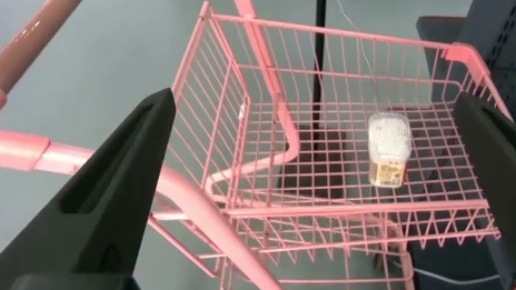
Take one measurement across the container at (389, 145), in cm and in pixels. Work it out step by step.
Physical size ≈ 11.3 cm
Edge pixels: (389, 112), (389, 187)
Size in pixels = 187 - 112 = 75 px
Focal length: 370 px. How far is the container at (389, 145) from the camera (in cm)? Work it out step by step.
Depth = focal length · physical size / size in pixels = 370 · 11.3 / 75 = 55.7 cm
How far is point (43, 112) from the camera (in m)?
1.461
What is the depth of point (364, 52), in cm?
171.2
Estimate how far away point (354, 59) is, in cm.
168.0
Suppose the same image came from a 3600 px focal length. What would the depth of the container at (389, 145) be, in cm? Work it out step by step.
Depth = focal length · physical size / size in pixels = 3600 · 11.3 / 75 = 542.4 cm
